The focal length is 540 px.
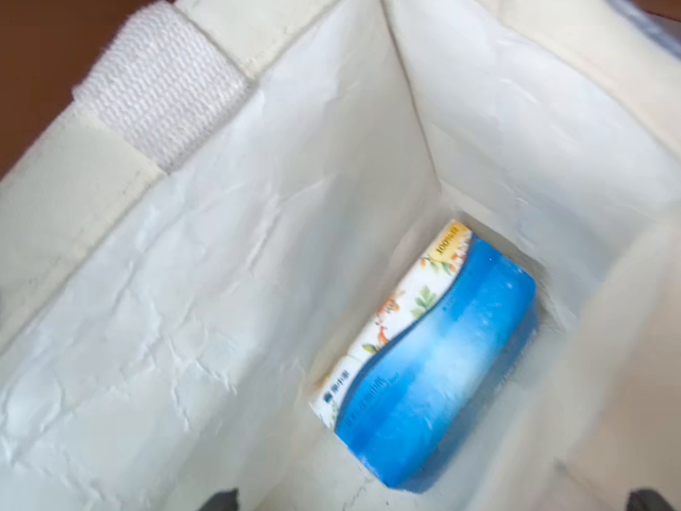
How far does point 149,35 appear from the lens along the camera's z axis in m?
0.178

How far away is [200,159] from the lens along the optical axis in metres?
0.197

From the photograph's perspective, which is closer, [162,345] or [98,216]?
[98,216]

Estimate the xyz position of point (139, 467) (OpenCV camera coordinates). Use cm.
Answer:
(-8.3, 8.4, 25.8)

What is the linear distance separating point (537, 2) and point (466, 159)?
5.12 inches

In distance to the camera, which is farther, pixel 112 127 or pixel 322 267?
pixel 322 267

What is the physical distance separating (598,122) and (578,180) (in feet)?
0.143

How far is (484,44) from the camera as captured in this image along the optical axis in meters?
0.171

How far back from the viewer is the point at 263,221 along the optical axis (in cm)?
23.2

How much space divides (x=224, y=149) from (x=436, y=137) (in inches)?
4.76

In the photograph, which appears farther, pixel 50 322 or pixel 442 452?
pixel 442 452

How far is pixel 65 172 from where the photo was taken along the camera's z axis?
179 mm

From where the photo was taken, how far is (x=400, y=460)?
316 mm

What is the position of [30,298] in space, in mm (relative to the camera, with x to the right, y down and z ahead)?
(-92, 11, 185)

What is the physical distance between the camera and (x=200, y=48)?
18.0 centimetres

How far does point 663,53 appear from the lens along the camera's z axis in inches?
4.54

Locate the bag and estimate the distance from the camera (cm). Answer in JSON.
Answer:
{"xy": [82, 375], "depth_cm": 21.4}

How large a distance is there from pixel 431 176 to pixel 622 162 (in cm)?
16.5
